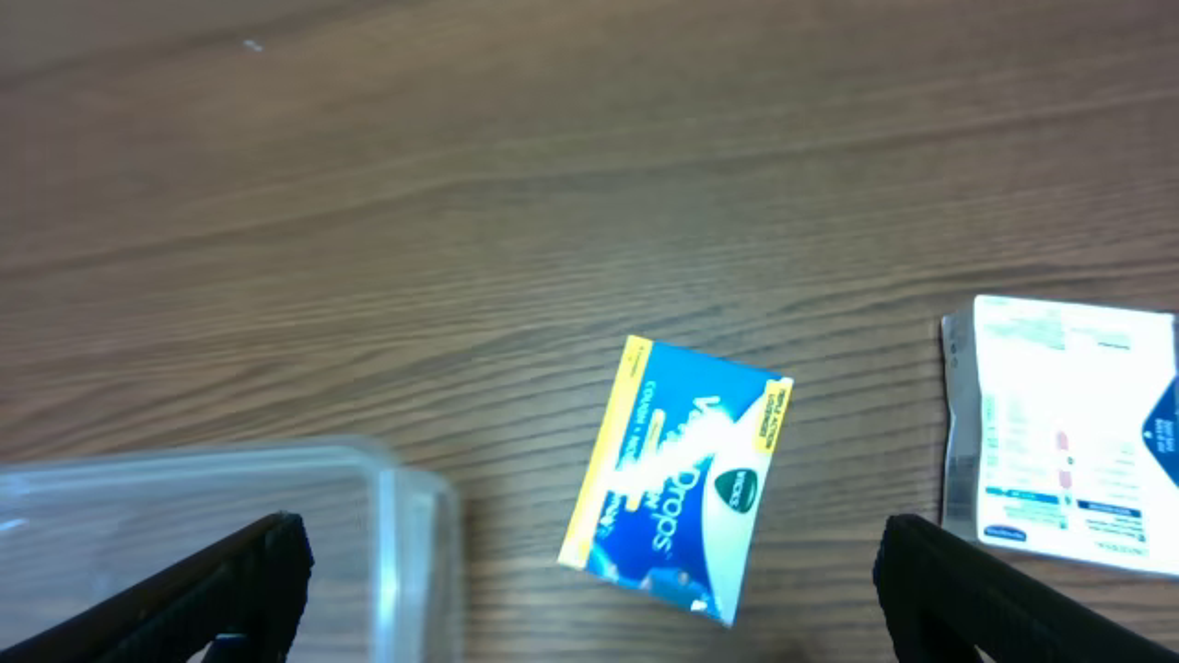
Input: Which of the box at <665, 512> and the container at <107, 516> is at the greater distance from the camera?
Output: The container.
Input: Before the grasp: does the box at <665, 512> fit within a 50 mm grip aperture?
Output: No.
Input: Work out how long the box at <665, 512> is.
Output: Around 109 mm.
